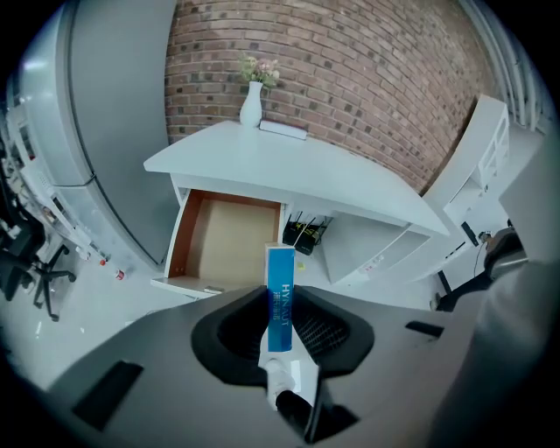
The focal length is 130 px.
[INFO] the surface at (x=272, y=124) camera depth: 52.9 cm
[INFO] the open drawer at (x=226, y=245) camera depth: 44.4 cm
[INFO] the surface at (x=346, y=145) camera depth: 75.1 cm
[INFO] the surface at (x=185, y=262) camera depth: 39.1 cm
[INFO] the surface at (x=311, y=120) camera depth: 64.6 cm
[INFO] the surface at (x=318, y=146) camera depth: 58.3 cm
